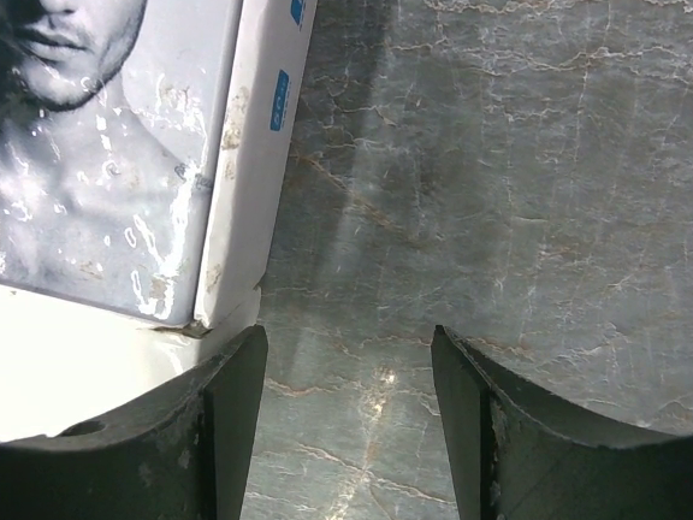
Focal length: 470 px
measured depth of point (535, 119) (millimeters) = 157
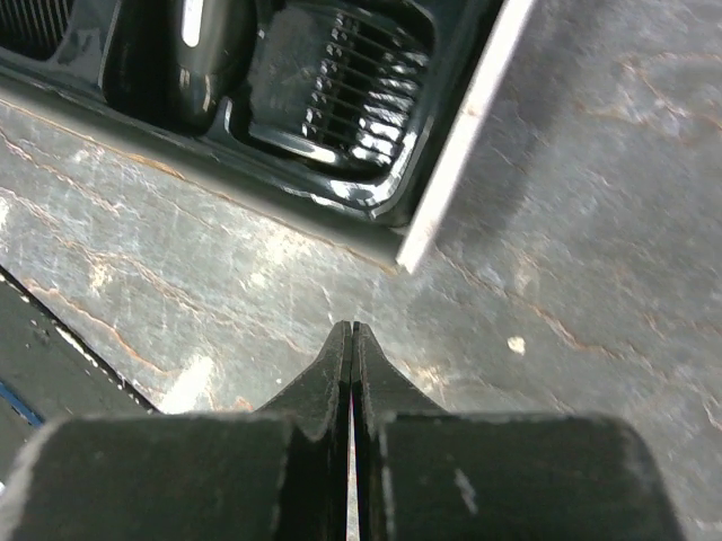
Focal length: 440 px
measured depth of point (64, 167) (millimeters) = 223
